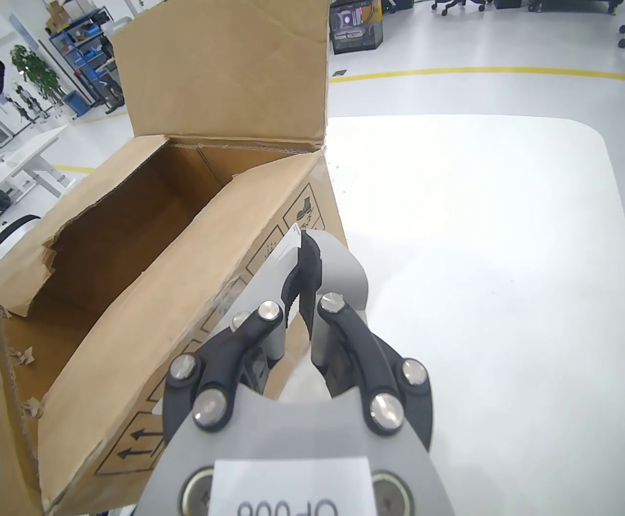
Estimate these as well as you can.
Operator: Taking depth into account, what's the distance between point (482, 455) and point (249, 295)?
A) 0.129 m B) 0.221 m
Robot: B) 0.221 m
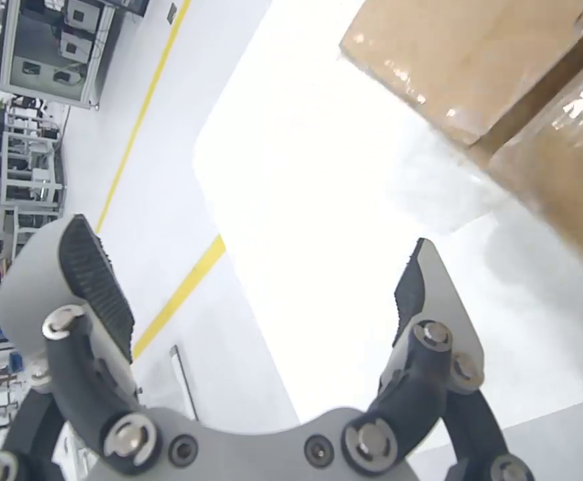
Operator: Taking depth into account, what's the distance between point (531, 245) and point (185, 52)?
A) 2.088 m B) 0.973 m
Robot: A) 2.088 m
